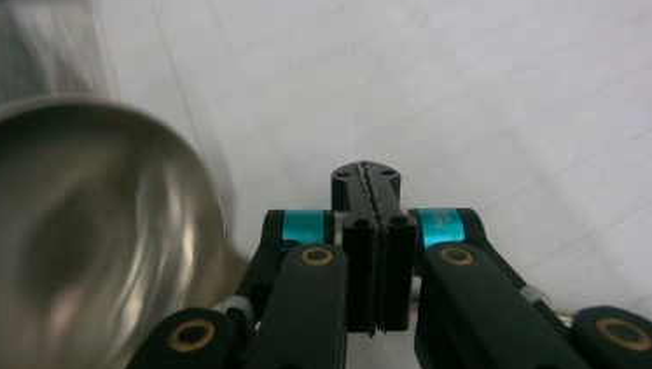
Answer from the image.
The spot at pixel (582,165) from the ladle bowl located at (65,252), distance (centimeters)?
About 14.7 centimeters apart.
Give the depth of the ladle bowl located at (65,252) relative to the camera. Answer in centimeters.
It's about 8.8 centimeters away.
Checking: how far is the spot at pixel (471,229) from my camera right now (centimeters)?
Roughly 7.6 centimeters.
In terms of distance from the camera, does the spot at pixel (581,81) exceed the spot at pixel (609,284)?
Yes.
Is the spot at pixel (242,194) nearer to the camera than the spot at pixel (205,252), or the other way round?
The spot at pixel (205,252), I think.
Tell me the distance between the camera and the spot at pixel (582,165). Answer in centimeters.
It's roughly 11.9 centimeters from the lens.
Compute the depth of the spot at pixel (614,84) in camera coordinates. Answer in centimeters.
Approximately 13.0 centimeters.
